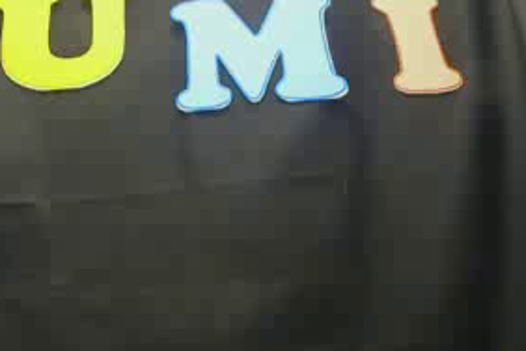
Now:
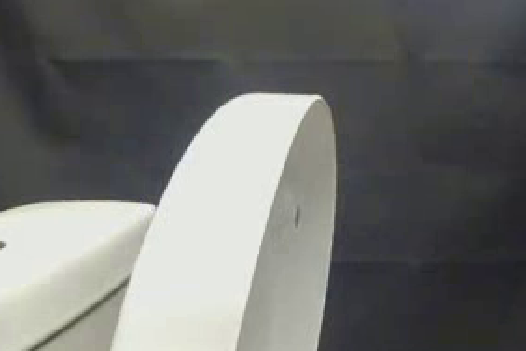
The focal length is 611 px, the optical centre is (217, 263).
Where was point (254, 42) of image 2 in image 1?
[62, 184]
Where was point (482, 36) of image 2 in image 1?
[260, 156]
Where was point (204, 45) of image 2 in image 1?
[21, 190]
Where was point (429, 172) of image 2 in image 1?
[217, 284]
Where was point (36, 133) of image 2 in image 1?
out of view
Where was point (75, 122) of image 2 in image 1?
out of view
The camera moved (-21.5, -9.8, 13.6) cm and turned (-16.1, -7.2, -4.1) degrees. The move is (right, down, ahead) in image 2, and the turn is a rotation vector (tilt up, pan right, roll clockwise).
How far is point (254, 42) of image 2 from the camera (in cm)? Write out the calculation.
Match in image 1: (62, 184)
Lens distortion: too large to triangulate
Depth by eye ≈ 101.5 cm
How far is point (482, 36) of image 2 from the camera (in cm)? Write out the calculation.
Match in image 1: (260, 156)
Lens distortion: too large to triangulate
Depth by eye ≈ 96.8 cm
